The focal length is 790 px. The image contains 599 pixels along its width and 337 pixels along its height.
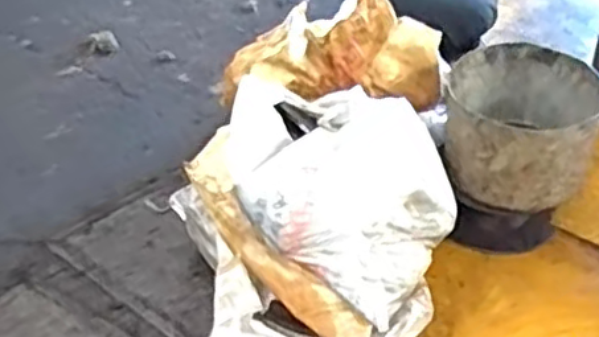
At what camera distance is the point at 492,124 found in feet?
4.338

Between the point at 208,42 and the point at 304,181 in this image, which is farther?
the point at 208,42

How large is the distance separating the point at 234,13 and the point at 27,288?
1099 mm

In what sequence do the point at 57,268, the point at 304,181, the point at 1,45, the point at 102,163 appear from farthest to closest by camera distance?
the point at 1,45 > the point at 102,163 > the point at 57,268 > the point at 304,181

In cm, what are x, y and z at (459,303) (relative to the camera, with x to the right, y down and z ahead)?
(28.5, 24.0, 137.1)

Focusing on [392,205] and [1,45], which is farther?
[1,45]

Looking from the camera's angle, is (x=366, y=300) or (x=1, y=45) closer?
(x=366, y=300)

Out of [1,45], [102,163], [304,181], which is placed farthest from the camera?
[1,45]

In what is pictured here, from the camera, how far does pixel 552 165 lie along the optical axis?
133.2 centimetres

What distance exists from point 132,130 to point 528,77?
0.836m

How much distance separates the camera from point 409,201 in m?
1.325

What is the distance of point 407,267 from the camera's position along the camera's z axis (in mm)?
1311

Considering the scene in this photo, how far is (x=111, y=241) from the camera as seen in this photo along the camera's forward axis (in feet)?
4.843

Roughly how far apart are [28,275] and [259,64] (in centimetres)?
53.6

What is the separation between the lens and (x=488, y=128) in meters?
1.324

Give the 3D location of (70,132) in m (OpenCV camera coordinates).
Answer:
(-0.475, -0.073, 1.736)

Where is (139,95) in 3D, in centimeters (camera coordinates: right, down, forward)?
(-36.0, -16.5, 187.1)

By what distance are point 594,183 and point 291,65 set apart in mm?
692

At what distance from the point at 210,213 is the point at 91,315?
25.3cm

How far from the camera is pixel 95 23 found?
210.3 centimetres

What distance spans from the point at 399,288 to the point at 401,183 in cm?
17.7

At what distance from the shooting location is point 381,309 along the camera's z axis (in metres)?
1.275

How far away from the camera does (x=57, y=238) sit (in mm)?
1469
